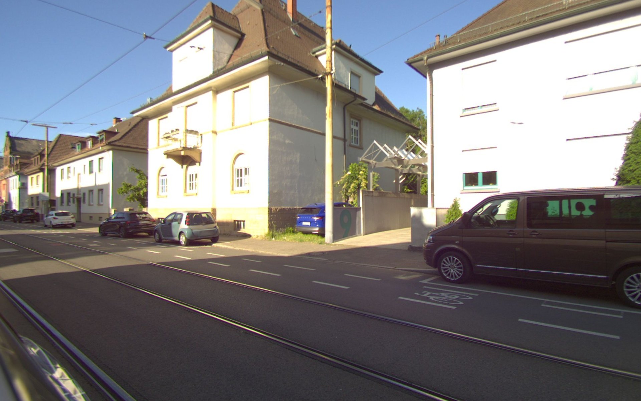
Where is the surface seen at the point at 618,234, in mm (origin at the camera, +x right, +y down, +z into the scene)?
(4923, 555, 5416)

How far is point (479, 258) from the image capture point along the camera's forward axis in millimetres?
6767

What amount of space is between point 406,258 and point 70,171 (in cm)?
4069

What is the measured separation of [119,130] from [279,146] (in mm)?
29293

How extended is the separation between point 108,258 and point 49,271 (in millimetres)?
2246

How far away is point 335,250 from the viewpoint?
41.1 feet

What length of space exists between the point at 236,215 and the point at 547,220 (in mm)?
14260

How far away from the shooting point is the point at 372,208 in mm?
16070

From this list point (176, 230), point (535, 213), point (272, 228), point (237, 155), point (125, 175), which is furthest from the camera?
point (125, 175)

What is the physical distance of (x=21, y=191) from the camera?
5780 cm

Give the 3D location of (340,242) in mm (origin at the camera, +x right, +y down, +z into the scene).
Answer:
(1024, 1775, 13986)

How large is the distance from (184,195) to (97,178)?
55.9 feet

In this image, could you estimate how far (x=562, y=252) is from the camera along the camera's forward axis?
585 cm

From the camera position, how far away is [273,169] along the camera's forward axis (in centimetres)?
1649

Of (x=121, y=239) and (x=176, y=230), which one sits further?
(x=121, y=239)

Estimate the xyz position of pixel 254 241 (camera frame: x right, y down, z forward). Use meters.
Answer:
(-2.93, 1.99, 16.13)

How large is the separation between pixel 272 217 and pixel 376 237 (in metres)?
5.09

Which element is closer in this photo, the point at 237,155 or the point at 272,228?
the point at 272,228

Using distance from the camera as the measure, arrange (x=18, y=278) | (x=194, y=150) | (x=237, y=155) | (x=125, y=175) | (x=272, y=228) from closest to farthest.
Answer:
(x=18, y=278) < (x=272, y=228) < (x=237, y=155) < (x=194, y=150) < (x=125, y=175)

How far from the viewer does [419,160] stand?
1448cm

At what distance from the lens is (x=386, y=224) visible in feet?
55.8

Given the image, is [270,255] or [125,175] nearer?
[270,255]

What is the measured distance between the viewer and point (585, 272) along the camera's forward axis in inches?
225
